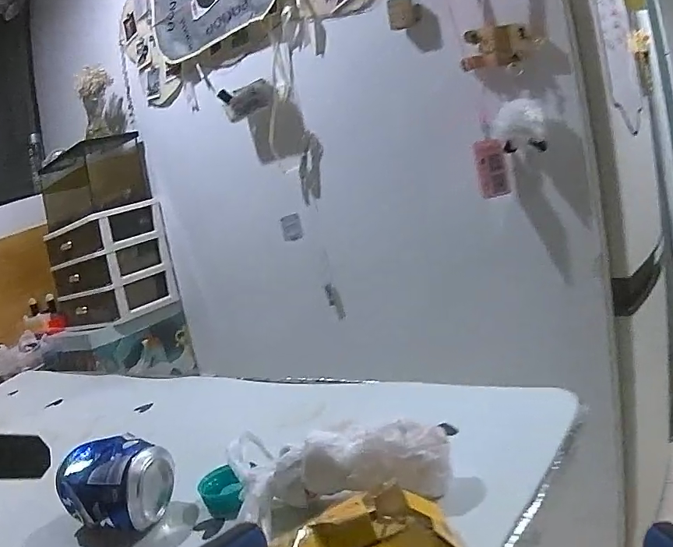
**Question:** Camera-wise, the surface at column 509, row 519 or the surface at column 6, row 345, which is closer? Use a full sentence.
**Answer:** The surface at column 509, row 519 and the surface at column 6, row 345 differ in depth, and the closer of them is the surface at column 509, row 519.

**Question:** Camera-wise, the surface at column 60, row 446 or the surface at column 535, row 368, which is closer? Use a full sentence.
**Answer:** The surface at column 60, row 446 and the surface at column 535, row 368 differ in depth, and the closer of them is the surface at column 60, row 446.

**Question:** Camera-wise, the surface at column 125, row 459 or the surface at column 147, row 126, which is closer? Use a full sentence.
**Answer:** The surface at column 125, row 459 and the surface at column 147, row 126 differ in depth, and the closer of them is the surface at column 125, row 459.

**Question:** Measure the surface at column 60, row 446 to the surface at column 667, row 492, straight line. Report lengths in cm. Use a full sentence.
**Answer:** The distance of the surface at column 60, row 446 from the surface at column 667, row 492 is about 145.2 centimeters.

**Question:** Compute the depth of the surface at column 667, row 492 in camera coordinates. Report lengths in cm. Use a full sentence.
**Answer:** The depth of the surface at column 667, row 492 is 130.0 centimeters.

